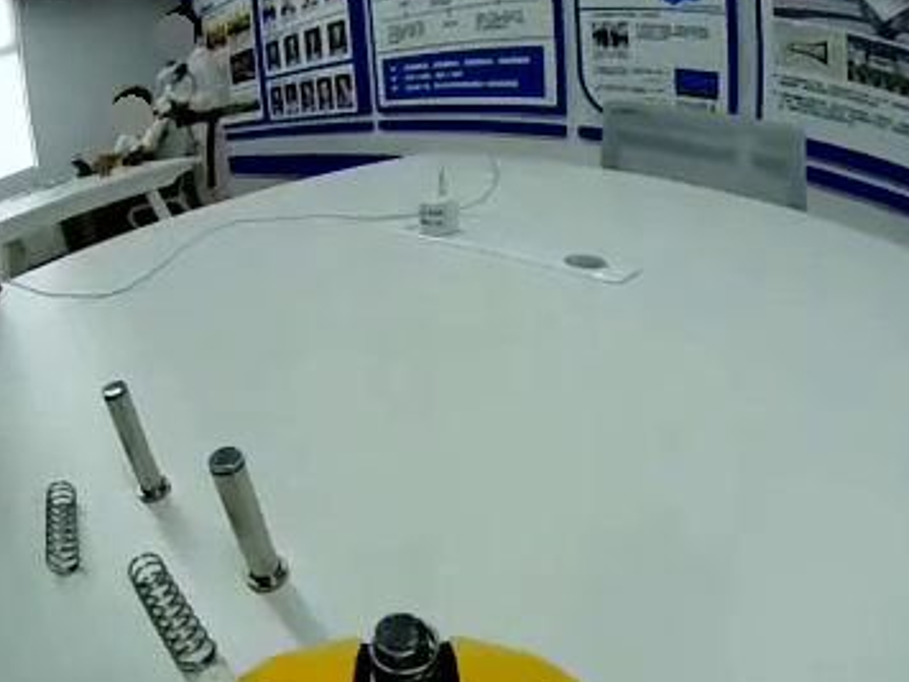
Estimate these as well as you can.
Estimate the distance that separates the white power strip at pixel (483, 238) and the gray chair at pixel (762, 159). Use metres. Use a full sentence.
In the real scene, the white power strip at pixel (483, 238) and the gray chair at pixel (762, 159) are separated by 0.726 m, point to point.
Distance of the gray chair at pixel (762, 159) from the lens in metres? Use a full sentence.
The range from the camera to the gray chair at pixel (762, 159) is 0.812 m.
